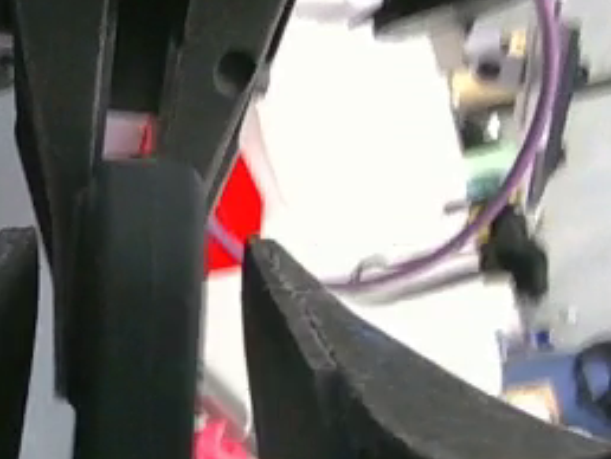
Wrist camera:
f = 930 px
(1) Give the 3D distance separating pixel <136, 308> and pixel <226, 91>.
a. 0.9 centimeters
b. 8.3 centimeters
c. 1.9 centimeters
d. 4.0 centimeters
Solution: b. 8.3 centimeters
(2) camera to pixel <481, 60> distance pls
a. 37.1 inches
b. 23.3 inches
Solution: a. 37.1 inches
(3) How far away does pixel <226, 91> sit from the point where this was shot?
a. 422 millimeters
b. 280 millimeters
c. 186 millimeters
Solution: c. 186 millimeters
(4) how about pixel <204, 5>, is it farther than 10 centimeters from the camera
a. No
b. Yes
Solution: b. Yes
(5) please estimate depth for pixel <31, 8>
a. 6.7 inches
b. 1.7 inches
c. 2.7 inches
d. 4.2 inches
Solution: a. 6.7 inches
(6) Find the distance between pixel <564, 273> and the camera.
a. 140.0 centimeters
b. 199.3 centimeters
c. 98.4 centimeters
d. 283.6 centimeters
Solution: d. 283.6 centimeters
